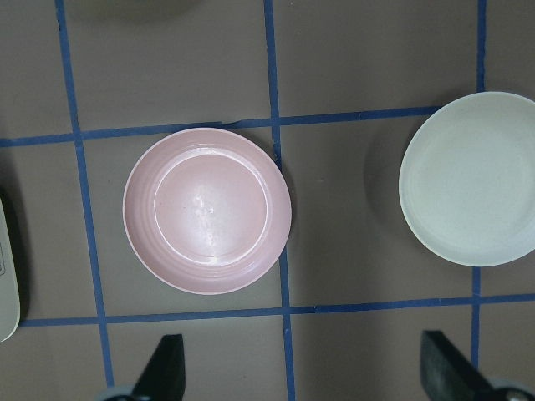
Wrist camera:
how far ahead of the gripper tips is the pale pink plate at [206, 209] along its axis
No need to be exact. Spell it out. thirty-three centimetres
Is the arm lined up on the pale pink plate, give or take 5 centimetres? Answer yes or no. no
